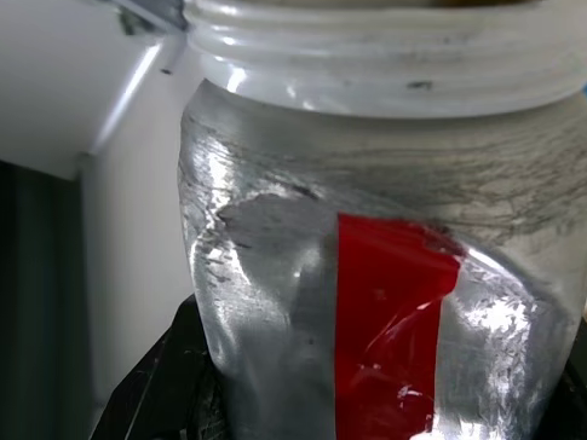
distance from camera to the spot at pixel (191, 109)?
The distance between the lens and the spot at pixel (191, 109) is 6cm.
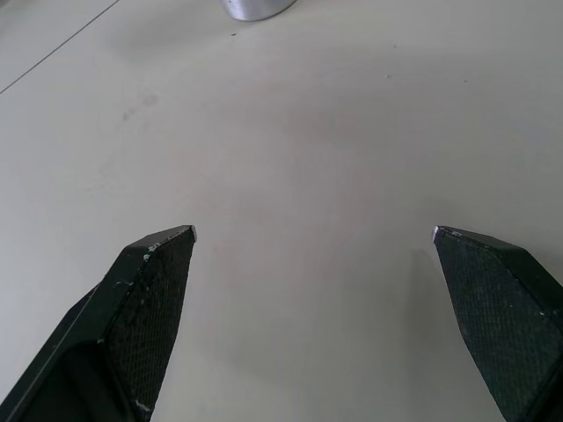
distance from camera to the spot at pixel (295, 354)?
The distance between the lens and the spot at pixel (295, 354) is 10cm.
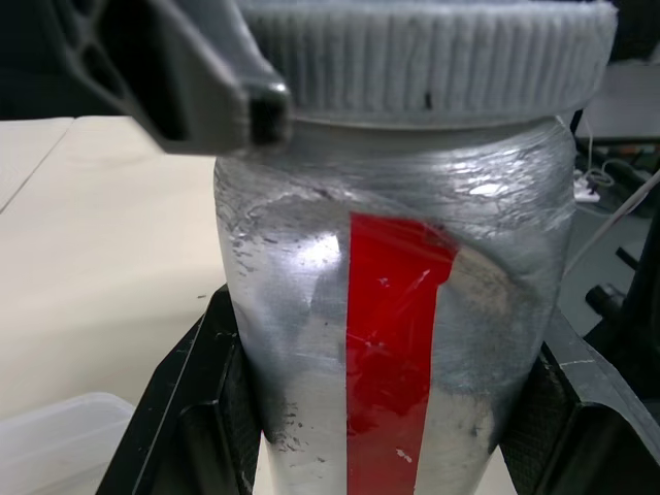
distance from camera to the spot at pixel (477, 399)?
The distance between the lens and the spot at pixel (477, 399) is 6cm.
